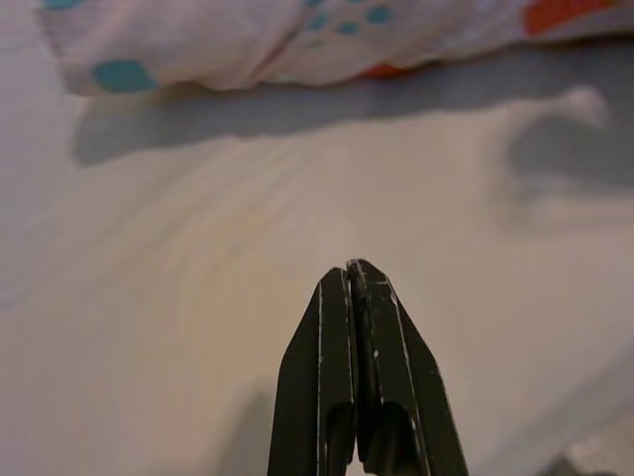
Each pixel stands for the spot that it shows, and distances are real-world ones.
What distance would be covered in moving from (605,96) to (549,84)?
0.04 metres

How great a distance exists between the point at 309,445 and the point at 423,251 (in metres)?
0.18

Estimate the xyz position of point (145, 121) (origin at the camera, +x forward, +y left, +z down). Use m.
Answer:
(0.349, 0.152, -0.100)

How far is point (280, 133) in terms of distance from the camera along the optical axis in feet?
0.99

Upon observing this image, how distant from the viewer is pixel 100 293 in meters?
0.26

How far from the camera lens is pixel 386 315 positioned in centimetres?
8.0

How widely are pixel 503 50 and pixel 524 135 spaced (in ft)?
0.26

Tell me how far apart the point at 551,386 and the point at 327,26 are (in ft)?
0.74

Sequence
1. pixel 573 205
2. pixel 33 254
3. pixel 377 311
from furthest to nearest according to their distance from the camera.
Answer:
pixel 33 254
pixel 573 205
pixel 377 311

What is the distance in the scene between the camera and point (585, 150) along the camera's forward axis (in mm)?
246

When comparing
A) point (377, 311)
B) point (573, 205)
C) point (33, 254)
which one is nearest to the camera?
point (377, 311)

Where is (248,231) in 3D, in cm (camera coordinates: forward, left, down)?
(26.2, 4.7, -0.3)

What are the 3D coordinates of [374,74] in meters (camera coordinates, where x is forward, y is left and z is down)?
(0.278, -0.038, -0.112)

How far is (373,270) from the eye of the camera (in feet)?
0.31

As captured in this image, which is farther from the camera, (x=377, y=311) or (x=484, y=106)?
(x=484, y=106)

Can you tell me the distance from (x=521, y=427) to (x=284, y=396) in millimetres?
169

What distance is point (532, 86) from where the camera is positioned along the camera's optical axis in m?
0.28

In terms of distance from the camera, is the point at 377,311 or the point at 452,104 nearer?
the point at 377,311

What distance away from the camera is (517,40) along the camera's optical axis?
0.23 metres

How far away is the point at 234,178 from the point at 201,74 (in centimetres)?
7.2

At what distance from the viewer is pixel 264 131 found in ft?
1.00

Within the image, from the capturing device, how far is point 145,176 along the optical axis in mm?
314
